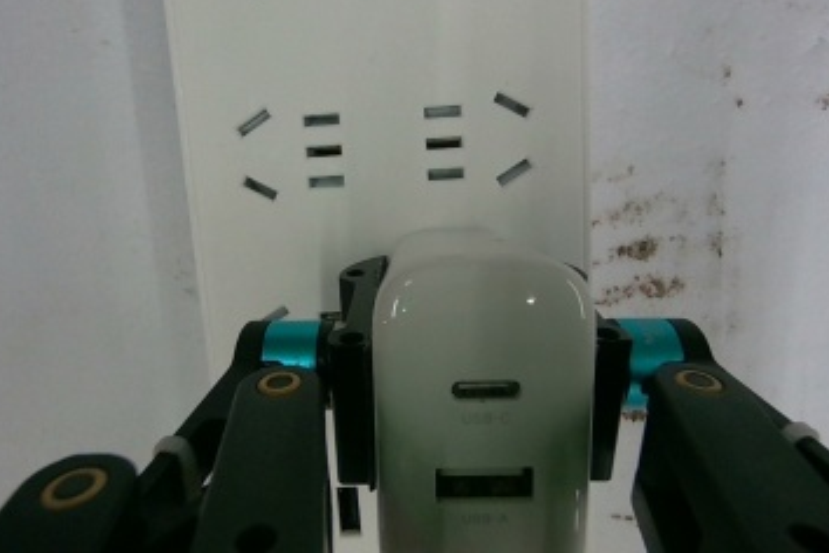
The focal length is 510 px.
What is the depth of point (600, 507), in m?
0.147
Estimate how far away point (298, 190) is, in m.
0.109
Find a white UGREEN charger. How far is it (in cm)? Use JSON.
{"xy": [483, 310], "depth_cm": 7.0}
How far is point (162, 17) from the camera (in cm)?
13.1
